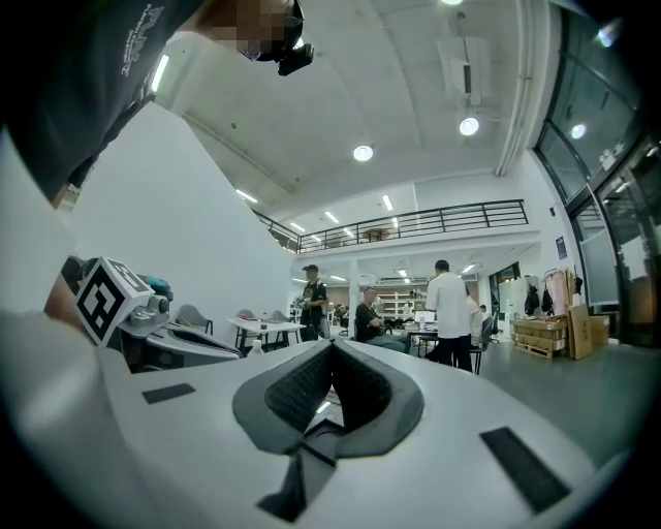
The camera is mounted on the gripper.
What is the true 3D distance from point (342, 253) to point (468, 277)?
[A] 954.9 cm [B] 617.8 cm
B
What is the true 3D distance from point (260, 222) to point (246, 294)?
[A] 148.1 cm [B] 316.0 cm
A
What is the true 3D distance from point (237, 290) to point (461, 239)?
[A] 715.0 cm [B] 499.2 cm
B
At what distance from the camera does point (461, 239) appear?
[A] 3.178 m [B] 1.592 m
A
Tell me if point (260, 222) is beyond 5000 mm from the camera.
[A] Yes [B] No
B
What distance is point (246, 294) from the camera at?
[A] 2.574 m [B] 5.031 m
A
